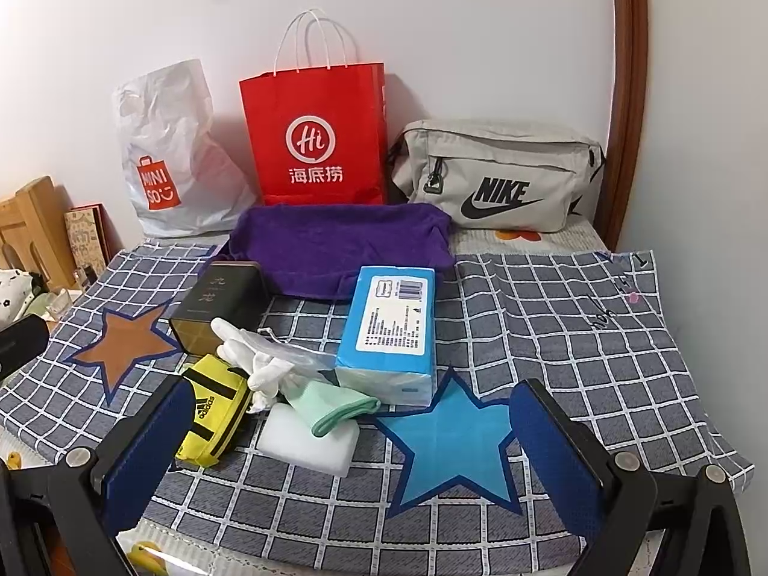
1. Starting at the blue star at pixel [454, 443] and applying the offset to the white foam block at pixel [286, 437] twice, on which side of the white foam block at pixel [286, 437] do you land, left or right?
Left.
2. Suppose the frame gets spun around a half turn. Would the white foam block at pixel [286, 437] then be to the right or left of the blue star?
Right.
